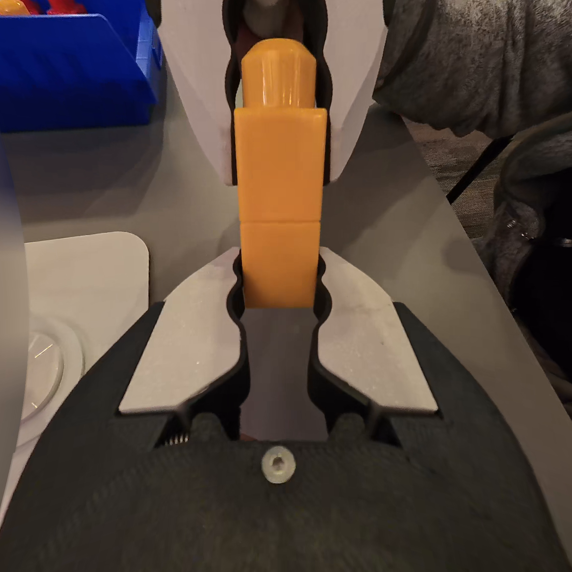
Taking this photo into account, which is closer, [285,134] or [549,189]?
[285,134]

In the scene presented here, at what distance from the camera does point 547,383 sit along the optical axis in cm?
21.6

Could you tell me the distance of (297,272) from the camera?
113mm

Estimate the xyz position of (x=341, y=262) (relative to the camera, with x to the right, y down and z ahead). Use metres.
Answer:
(0.023, -0.010, 0.113)

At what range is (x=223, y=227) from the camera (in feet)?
0.826

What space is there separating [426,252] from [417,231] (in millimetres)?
23

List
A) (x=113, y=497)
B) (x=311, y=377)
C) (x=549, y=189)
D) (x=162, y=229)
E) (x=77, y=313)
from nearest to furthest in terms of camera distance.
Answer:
(x=113, y=497), (x=311, y=377), (x=77, y=313), (x=162, y=229), (x=549, y=189)

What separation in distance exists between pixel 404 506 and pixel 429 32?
1.026 feet

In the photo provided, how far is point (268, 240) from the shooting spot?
106 millimetres

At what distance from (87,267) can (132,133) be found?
0.546 feet

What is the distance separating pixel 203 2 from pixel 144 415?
0.126 m

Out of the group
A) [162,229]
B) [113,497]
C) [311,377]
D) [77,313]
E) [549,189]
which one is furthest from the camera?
[549,189]

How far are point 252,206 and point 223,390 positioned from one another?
0.064 metres

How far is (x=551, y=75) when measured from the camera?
237mm

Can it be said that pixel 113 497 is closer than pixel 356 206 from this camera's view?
Yes

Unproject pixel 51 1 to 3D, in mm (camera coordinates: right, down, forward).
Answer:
(-270, -328, 294)

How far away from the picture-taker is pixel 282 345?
213 millimetres

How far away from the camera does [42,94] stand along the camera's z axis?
0.807 feet

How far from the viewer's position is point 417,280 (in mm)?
243

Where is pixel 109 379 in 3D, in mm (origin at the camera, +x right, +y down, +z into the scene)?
(-43, 23, 68)

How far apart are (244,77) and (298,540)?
12.1 centimetres

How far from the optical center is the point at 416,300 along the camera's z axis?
0.236m
